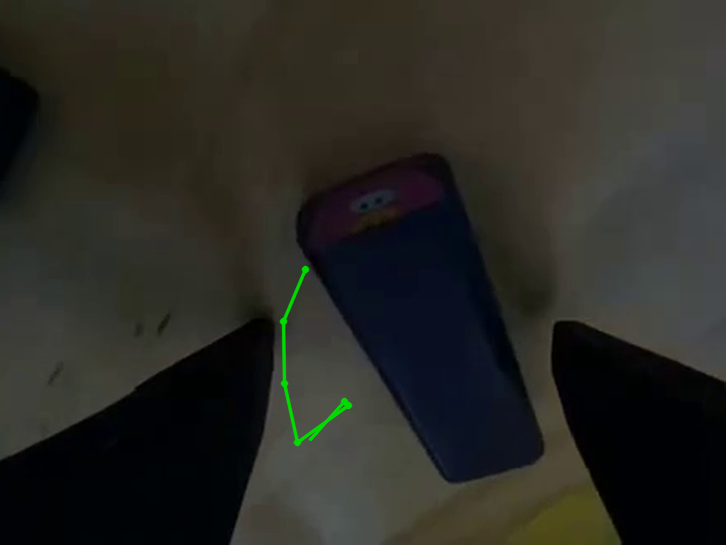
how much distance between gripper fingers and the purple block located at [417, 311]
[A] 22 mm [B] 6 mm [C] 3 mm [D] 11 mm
[A] 22 mm
